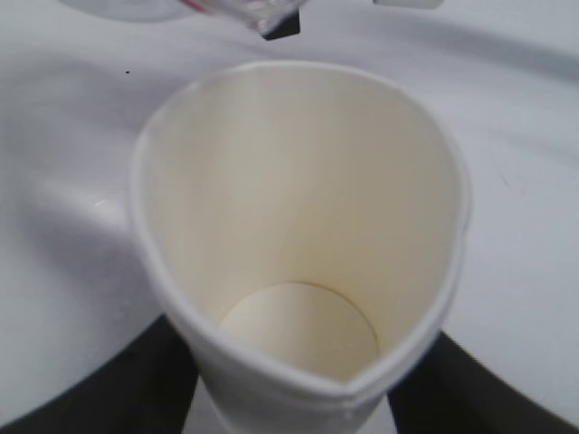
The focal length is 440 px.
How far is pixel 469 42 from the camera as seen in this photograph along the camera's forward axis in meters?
0.394

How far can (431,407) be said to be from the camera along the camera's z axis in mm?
76

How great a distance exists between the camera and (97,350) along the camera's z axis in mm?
174

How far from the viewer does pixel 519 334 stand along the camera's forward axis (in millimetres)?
209

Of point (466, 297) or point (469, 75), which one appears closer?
point (466, 297)

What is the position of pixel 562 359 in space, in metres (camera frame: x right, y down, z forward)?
(0.123, 0.070, 0.203)

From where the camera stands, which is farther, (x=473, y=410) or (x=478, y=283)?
(x=478, y=283)

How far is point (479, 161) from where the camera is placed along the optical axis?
28.9cm

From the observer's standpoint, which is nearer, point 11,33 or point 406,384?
point 406,384

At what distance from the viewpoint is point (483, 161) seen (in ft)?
0.951

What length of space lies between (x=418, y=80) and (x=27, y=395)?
1.011 ft

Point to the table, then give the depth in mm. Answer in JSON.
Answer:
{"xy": [525, 181], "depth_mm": 283}

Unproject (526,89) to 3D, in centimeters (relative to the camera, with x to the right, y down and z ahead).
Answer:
(18.7, -9.3, 35.8)

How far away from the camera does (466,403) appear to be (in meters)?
0.074

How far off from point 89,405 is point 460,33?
423 millimetres

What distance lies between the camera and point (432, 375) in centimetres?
8.3

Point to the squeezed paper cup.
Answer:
(298, 227)

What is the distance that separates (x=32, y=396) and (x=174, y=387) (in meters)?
0.115

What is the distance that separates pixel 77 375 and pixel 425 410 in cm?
13.9
